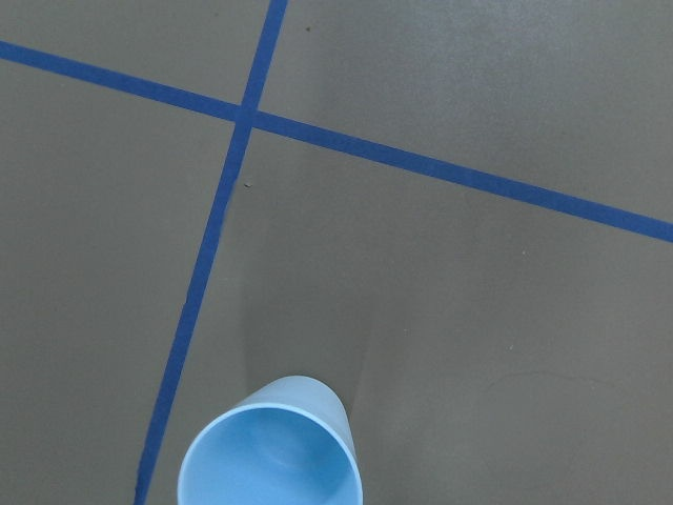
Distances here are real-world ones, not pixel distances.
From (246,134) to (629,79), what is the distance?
21.4 centimetres

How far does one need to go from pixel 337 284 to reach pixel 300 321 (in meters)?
0.030

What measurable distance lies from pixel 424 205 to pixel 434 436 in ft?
0.430

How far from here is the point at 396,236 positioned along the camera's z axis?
0.275m

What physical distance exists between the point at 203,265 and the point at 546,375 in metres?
0.205

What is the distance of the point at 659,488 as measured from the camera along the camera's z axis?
0.269 meters

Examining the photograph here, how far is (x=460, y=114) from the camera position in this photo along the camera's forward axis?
271 mm

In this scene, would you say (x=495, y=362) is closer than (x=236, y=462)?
No

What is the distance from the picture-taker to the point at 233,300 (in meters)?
0.282

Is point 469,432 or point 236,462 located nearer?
point 236,462

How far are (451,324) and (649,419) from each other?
0.397 feet

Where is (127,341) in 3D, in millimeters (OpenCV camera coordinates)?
(-124, 54, 287)

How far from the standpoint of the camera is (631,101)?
0.265 m

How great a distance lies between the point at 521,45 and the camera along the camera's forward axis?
0.879 ft

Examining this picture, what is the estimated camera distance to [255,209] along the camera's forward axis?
28.0cm

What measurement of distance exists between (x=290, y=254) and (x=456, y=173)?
0.343ft

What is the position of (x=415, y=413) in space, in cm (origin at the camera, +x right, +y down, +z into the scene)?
(4.5, 9.3, 27.7)

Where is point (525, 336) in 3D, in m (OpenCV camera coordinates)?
(0.106, 0.048, 0.272)

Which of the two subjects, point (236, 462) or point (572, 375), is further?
point (572, 375)

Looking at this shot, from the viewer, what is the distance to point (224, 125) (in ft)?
0.921

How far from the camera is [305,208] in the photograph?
0.278 metres
